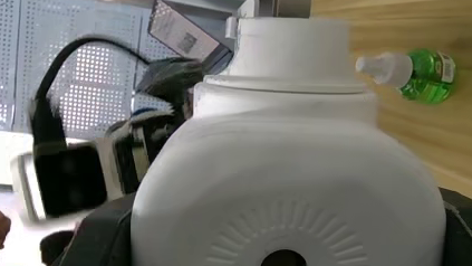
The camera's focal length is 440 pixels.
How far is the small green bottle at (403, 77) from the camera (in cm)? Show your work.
Physical size ≈ 3.3 cm
Edges: (401, 92), (409, 52)
Size in the image = √((409 − 401)² + (92 − 52)²) = 41 px
Distance from the camera = focal length × physical size ÷ size in the image = 440 × 3.3 ÷ 41 = 35.4 cm
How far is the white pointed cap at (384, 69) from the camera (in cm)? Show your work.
Physical size ≈ 2.4 cm
Edges: (384, 53), (384, 83)
Size in the image = 83 − 53 = 30 px
Distance from the camera = focal length × physical size ÷ size in the image = 440 × 2.4 ÷ 30 = 35.2 cm
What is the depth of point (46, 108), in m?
0.25
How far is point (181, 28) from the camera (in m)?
1.19
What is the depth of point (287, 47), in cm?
7.5
